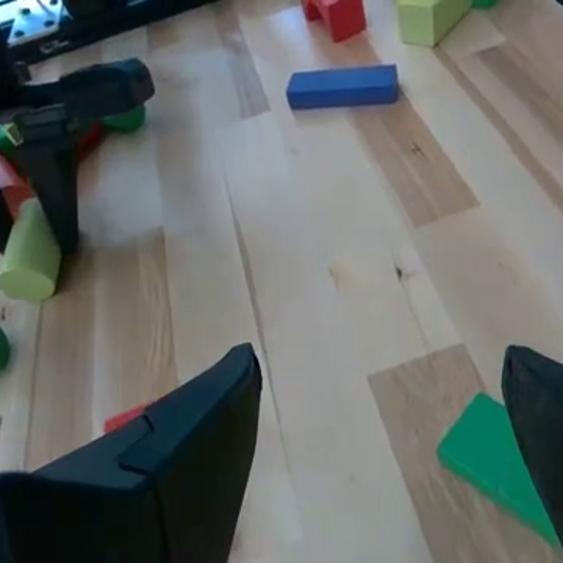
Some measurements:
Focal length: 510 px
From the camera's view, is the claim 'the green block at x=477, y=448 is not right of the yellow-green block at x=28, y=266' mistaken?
Yes.
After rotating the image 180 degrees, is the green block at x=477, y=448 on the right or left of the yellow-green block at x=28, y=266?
Left.
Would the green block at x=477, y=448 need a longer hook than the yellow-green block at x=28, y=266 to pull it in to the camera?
No.
